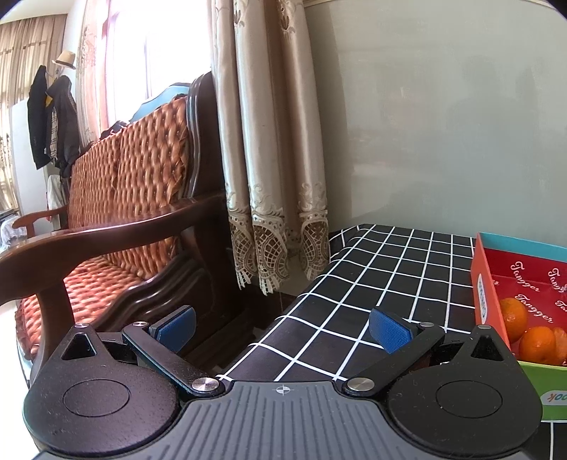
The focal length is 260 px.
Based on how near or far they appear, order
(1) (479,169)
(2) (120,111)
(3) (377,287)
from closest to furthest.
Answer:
(3) (377,287)
(1) (479,169)
(2) (120,111)

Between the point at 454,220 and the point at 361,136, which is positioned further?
the point at 361,136

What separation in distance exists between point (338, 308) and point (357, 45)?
531mm

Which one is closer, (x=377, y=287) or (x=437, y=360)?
(x=437, y=360)

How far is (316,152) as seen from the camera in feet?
1.665

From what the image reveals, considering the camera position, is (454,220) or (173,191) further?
(173,191)

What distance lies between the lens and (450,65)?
1.136ft

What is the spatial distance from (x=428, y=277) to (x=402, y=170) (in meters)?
0.272

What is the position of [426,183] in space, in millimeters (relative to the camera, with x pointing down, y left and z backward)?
(-122, -290, -467)

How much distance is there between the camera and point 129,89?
3.539 ft

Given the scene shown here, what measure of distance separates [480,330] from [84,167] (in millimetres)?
1705

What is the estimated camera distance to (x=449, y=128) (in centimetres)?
40.2

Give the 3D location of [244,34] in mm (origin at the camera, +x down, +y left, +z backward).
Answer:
(-403, 74, -386)

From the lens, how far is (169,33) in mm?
810

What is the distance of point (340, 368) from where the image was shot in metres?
0.194

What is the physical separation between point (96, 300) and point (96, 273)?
29.0 centimetres

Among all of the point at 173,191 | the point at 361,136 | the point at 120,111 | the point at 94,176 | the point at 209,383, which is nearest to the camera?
the point at 209,383

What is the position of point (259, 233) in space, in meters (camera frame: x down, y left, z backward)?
(-0.022, 0.047, -0.521)

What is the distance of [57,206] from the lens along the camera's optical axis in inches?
58.45

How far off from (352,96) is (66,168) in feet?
6.416

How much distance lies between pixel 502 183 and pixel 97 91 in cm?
201.3

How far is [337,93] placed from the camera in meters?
0.502

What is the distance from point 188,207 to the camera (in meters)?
0.523
